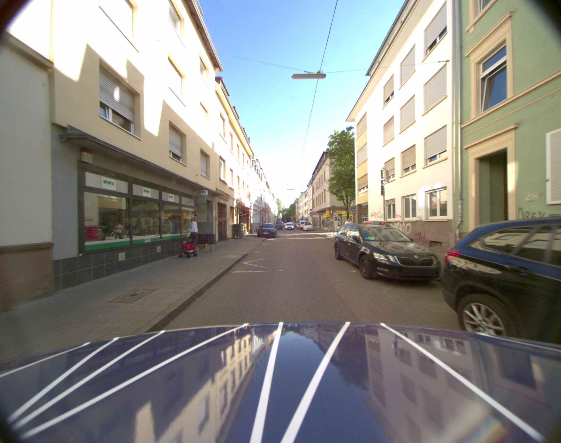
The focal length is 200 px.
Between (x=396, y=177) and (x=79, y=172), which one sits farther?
(x=396, y=177)

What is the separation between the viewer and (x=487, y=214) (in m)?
7.17

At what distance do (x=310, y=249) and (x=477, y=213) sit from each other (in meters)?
7.26

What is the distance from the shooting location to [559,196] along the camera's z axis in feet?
16.0

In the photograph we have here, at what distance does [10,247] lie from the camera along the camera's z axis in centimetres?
342

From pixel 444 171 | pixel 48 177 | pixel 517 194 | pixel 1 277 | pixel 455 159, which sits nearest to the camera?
pixel 1 277

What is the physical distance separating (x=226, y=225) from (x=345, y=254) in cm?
1136

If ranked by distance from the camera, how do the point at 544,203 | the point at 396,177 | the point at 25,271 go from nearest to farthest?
the point at 25,271, the point at 544,203, the point at 396,177

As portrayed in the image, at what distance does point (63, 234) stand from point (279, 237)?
1765cm

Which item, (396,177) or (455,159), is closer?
(455,159)

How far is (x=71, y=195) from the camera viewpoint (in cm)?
441

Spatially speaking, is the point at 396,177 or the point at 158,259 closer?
the point at 158,259

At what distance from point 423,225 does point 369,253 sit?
684cm

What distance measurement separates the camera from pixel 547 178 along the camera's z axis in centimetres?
513

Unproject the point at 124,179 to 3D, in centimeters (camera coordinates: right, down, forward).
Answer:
(-471, -133, 592)

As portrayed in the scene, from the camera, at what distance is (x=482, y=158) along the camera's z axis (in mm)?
6872

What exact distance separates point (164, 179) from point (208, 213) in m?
5.68

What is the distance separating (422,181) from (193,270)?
11.2 m

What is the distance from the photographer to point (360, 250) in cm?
560

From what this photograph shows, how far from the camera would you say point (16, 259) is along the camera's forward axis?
135 inches

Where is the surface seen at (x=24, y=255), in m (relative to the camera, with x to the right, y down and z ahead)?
(-4.62, 0.57, 3.54)

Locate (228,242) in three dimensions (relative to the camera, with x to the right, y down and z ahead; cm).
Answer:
(-413, 147, 1521)

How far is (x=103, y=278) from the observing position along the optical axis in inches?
203
